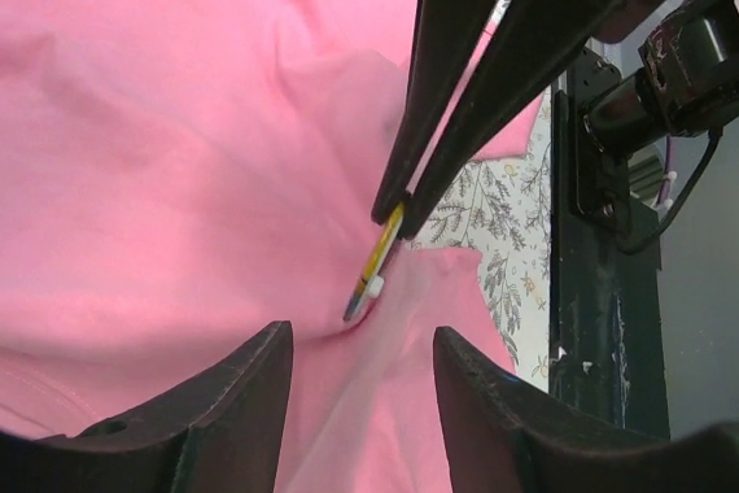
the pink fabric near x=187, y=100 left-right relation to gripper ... Left
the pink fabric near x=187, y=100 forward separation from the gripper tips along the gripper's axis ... 18.3 cm
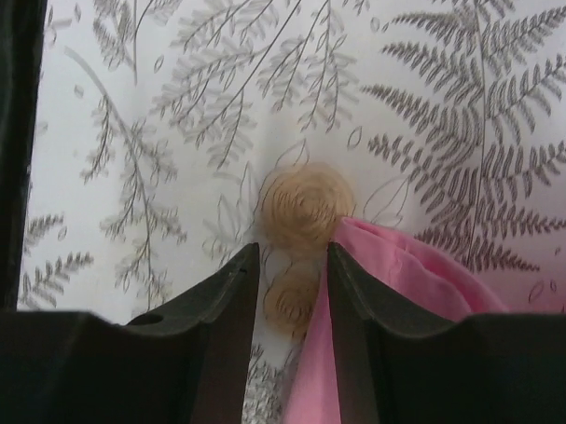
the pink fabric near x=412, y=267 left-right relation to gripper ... Right
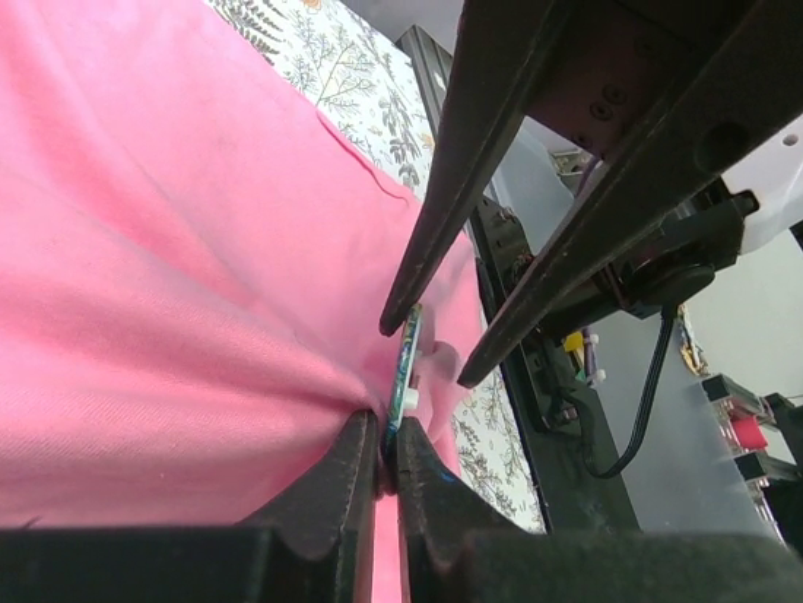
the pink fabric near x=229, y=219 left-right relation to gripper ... Left
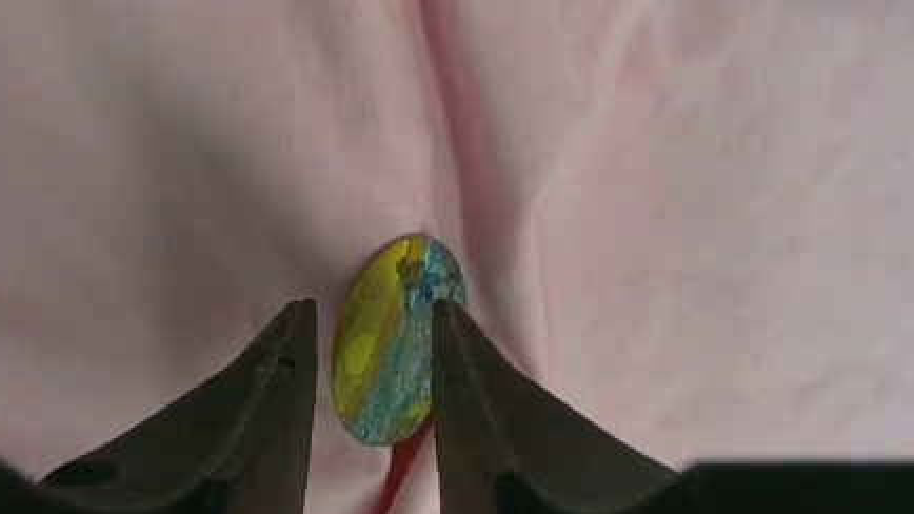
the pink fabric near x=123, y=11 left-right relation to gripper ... Left
